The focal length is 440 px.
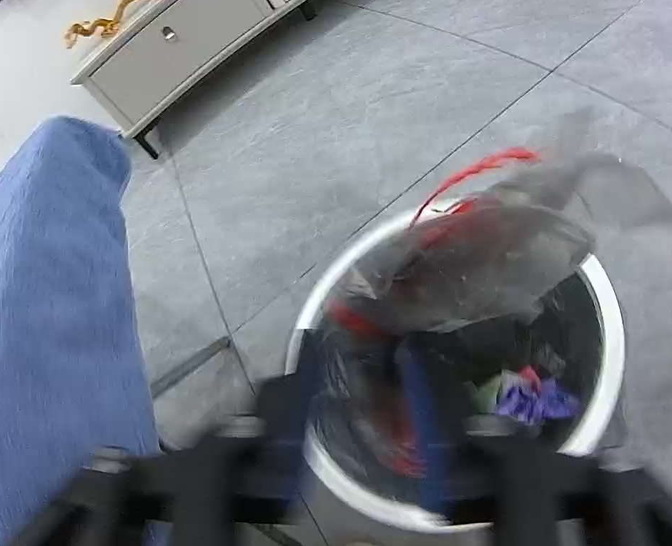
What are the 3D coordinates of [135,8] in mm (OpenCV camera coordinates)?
(-693, -862, 1167)

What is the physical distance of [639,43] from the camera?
644mm

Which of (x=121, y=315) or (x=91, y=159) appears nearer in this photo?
(x=121, y=315)

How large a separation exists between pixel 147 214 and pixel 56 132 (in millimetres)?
788

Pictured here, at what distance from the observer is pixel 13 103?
48.46 inches

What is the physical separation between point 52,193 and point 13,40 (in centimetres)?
136.9

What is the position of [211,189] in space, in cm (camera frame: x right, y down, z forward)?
(-31.8, -20.6, 107.1)

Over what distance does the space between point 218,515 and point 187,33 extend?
1.395 metres

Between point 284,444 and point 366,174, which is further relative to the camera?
point 366,174

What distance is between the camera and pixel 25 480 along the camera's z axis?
165mm

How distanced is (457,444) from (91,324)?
29.9 cm

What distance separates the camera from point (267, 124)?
110.6 cm

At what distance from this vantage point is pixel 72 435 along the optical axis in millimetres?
214

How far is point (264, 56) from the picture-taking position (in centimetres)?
138.3

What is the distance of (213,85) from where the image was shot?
145.5cm

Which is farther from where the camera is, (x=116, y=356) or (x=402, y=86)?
(x=402, y=86)

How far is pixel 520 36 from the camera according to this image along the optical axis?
0.819 m

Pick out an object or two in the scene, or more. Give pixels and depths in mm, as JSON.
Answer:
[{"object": "white bin", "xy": [612, 329], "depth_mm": 237}]
